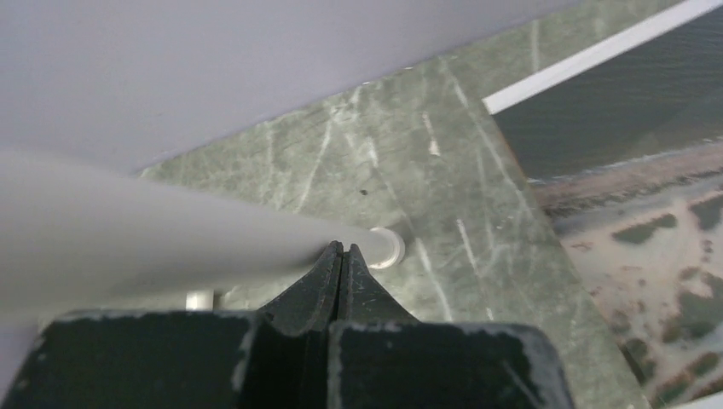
What is the depth separation between the surface at 66,63 and the surface at 147,147, the farther of the two?
Answer: 137mm
Quick one: depth of the surface at 551,92?
Answer: 325mm
Which one's further back, the surface at 248,349 or the surface at 405,113?
Answer: the surface at 405,113
Could you estimate how far the surface at 236,165 is from the camera?
Answer: 401mm
What's the camera depth reading for the surface at 471,232?
Answer: 330mm
